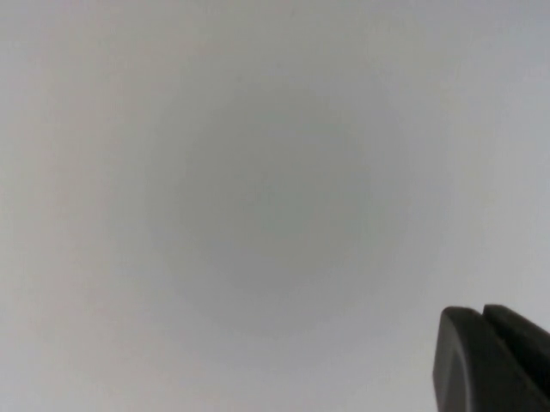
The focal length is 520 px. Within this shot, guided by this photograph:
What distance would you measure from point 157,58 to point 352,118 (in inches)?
5.62

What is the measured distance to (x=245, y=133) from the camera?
37.3 cm

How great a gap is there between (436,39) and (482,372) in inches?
12.85

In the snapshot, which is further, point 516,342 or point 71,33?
point 71,33

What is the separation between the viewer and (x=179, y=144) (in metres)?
0.375

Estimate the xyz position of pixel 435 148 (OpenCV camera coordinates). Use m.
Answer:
(0.112, -0.044, 0.374)

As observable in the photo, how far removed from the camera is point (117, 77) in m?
0.368

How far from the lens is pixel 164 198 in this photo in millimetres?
380

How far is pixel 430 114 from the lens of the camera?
1.217ft

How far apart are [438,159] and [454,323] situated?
11.41 inches

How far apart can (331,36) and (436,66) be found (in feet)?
0.252

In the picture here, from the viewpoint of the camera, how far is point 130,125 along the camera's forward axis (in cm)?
37.3

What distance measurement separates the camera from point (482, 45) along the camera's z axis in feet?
1.199

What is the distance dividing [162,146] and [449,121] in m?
0.204

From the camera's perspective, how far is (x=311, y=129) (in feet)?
1.220

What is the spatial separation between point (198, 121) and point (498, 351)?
310 mm

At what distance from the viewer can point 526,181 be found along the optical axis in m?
0.376

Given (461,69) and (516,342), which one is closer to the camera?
(516,342)

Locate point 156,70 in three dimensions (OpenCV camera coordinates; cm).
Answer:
(-8.4, -9.8, 36.7)

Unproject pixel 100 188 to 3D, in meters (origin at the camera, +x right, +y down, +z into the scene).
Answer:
(-0.128, -0.016, 0.379)
